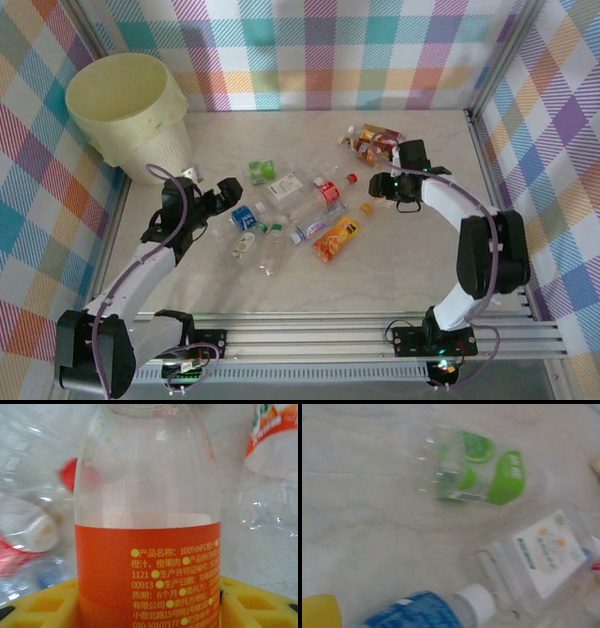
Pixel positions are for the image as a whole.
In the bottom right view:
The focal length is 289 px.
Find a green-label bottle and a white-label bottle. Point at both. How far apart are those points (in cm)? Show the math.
Green-label bottle: pixel (478, 466), depth ≈ 25.4 cm
White-label bottle: pixel (548, 551), depth ≈ 27.5 cm
Offset across the image ≈ 10.2 cm
Depth offset = 27.5 - 25.4 = 2.1 cm
Distance = sqrt(offset across the image^2 + depth offset^2) = sqrt(10.2^2 + 2.1^2) = 10.4 cm
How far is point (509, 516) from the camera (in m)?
0.333
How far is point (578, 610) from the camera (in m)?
0.344
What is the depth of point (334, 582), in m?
0.207
